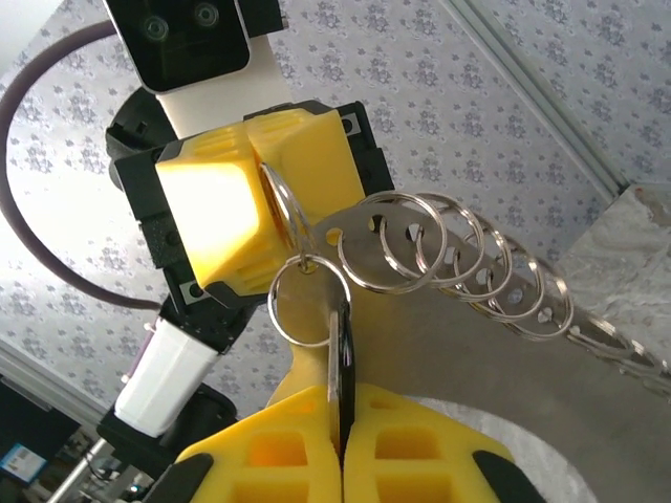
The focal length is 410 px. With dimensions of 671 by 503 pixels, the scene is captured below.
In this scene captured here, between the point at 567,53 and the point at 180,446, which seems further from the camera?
the point at 567,53

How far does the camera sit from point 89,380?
78.5 cm

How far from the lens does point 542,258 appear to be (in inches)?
33.42

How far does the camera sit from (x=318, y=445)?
2.62 inches

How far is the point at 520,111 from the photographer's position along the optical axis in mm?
780

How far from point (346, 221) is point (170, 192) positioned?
45 mm

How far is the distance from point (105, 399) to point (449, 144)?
832 millimetres

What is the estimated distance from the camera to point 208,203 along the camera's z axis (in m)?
0.095

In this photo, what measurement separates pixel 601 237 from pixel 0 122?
837 millimetres

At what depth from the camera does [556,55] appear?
2.196 feet

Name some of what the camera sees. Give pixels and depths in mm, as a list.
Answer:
- small dark slim metal key (341, 351): 83 mm

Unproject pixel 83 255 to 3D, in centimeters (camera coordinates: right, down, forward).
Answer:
(-46.0, 0.6, 73.7)

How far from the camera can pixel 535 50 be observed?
701mm

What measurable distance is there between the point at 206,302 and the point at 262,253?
0.088m

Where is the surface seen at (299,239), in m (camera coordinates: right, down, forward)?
(-0.009, -0.003, 0.094)

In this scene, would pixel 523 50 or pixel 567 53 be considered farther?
pixel 523 50

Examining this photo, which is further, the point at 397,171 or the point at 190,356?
the point at 397,171

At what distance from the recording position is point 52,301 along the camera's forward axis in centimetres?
74.7
